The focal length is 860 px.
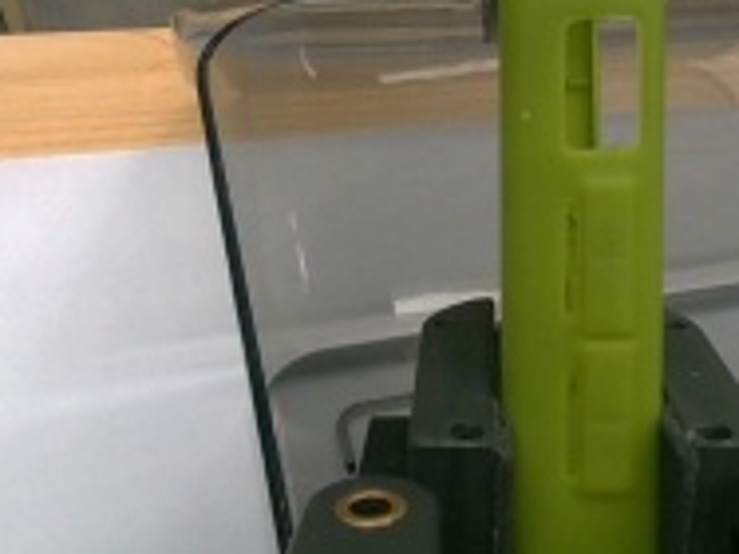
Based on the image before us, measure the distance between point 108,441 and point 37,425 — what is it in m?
0.02

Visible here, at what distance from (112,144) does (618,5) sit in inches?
10.16

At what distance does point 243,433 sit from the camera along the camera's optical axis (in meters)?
0.21

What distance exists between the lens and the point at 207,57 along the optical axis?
14.2 centimetres

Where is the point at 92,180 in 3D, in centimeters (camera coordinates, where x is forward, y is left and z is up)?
(26.6, 8.1, 2.8)

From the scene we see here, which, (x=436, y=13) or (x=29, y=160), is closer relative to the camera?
(x=436, y=13)

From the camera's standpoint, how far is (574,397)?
0.07 meters

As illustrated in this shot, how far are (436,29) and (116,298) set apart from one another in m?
0.12

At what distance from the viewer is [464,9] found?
0.16 m

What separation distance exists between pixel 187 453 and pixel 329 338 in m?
0.05

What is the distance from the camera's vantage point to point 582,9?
0.225 feet

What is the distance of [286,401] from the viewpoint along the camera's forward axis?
21.5 centimetres

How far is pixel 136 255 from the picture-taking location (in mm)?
247

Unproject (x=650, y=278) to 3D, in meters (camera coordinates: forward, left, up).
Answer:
(0.069, -0.023, 0.000)

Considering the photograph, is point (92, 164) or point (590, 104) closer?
point (590, 104)

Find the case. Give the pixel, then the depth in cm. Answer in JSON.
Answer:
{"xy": [578, 247], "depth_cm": 6.9}

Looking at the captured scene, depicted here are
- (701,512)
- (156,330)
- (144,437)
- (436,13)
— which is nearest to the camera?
(701,512)

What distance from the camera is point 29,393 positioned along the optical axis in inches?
8.47
